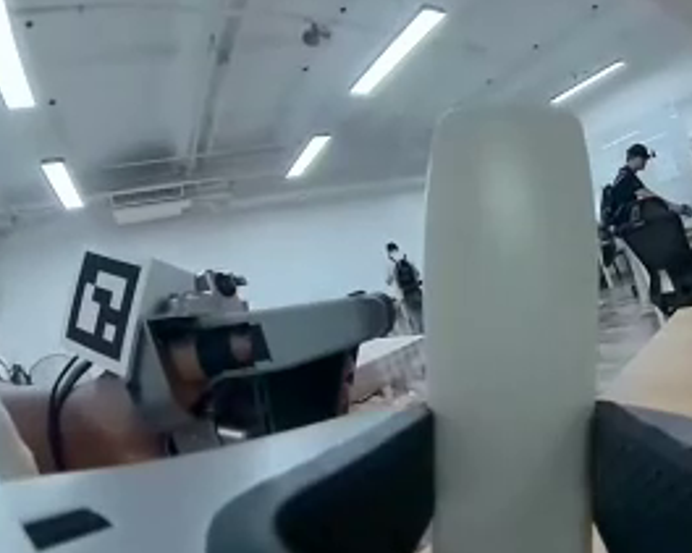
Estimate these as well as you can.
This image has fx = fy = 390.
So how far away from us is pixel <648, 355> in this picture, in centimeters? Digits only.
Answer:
81.2
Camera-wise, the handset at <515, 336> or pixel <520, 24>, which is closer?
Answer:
handset at <515, 336>
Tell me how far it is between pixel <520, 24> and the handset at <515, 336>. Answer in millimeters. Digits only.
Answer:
5036
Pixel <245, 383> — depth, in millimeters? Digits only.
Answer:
244
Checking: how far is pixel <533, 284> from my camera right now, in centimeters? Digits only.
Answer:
8.9
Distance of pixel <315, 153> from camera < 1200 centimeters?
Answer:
Yep.
